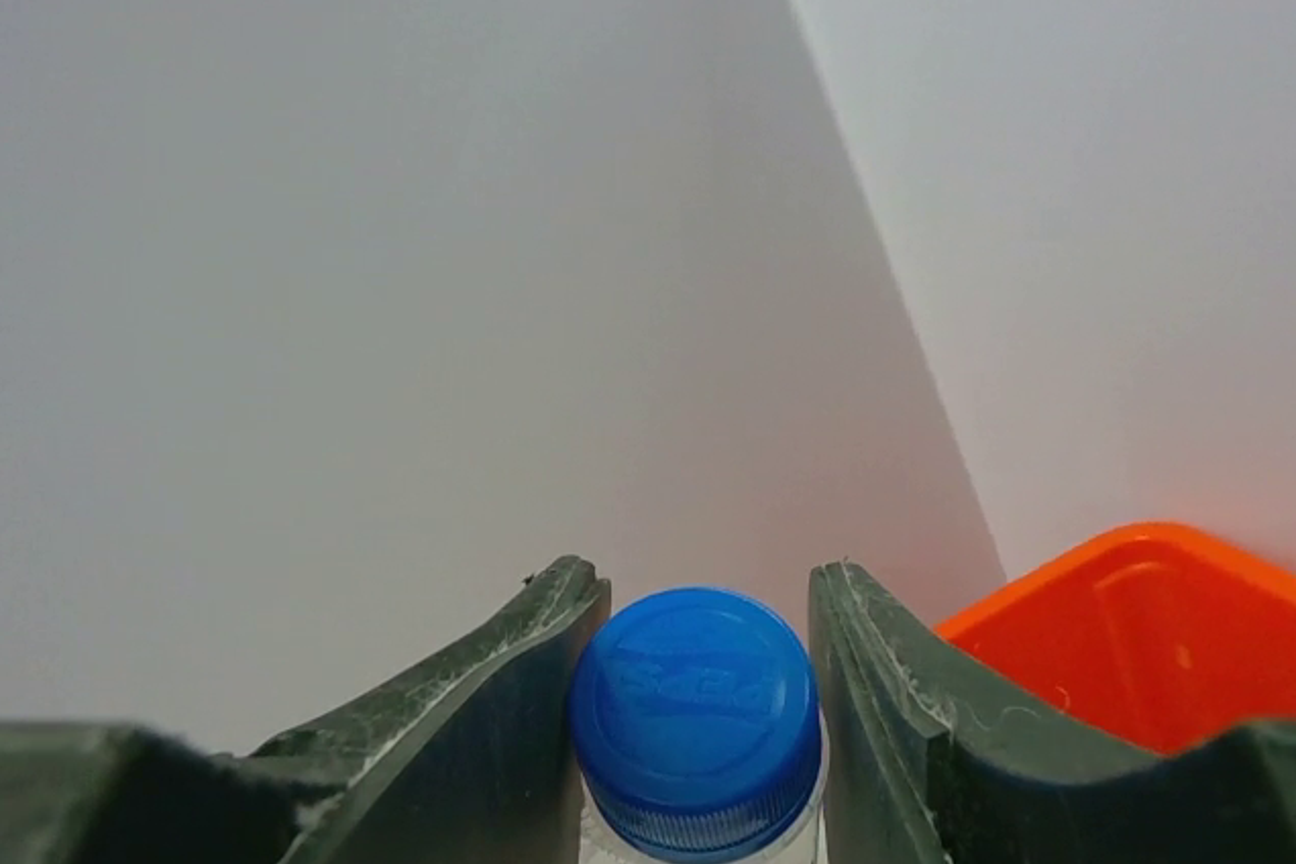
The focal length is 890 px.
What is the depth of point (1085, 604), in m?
0.583
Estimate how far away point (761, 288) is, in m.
0.618
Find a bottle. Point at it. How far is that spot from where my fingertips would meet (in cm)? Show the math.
Where the fingertips would meet: at (705, 576), depth: about 14.9 cm
Bottle: at (695, 728), depth: about 10.3 cm
Forward = object depth - fingertip depth = 10.3 - 14.9 = -4.6 cm
Right of the fingertips: about 0.0 cm
Down from the fingertips: about 1.2 cm
Straight-line distance = sqrt(forward^2 + right^2 + down^2) = sqrt((-4.6)^2 + 0.0^2 + 1.2^2) = 4.8 cm
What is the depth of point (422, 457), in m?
0.543
